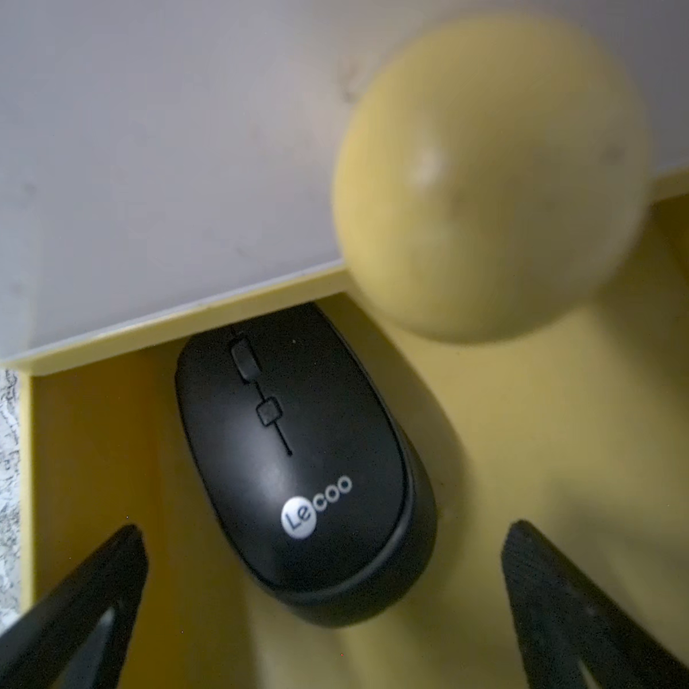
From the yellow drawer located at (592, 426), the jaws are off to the left as seen in the photo.
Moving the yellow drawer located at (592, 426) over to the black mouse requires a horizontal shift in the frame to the left.
